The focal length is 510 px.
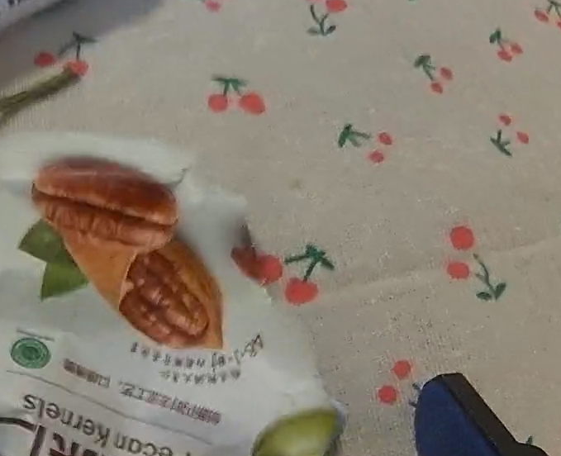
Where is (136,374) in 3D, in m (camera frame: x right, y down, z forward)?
(-0.025, 0.027, 0.101)

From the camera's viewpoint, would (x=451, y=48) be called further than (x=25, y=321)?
Yes

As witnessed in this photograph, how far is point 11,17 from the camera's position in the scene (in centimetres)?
12.3

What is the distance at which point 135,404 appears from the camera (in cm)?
9.9

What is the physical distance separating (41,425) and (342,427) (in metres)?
0.057

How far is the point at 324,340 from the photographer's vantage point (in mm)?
121

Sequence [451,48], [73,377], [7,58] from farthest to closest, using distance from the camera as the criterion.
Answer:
[451,48]
[7,58]
[73,377]

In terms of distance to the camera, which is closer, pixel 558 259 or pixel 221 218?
pixel 221 218

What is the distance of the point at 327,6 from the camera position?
16.1 centimetres

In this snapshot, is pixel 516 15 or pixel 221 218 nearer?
pixel 221 218

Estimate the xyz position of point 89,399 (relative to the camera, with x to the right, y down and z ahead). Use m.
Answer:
(-0.033, 0.031, 0.096)

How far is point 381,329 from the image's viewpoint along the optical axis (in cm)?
12.4

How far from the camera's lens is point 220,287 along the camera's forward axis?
11.0cm

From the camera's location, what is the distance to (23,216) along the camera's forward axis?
0.102 m

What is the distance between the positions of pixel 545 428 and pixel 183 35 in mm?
135

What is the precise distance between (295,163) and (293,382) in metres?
0.053

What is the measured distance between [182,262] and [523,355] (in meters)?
0.083

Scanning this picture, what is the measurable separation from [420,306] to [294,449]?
44 mm

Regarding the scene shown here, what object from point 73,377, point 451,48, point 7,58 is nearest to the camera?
point 73,377

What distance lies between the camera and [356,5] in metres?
0.163

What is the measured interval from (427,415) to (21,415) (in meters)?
0.076

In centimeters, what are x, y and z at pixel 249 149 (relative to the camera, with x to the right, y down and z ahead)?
(-0.7, -1.9, 13.6)

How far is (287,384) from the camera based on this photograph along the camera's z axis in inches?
4.17
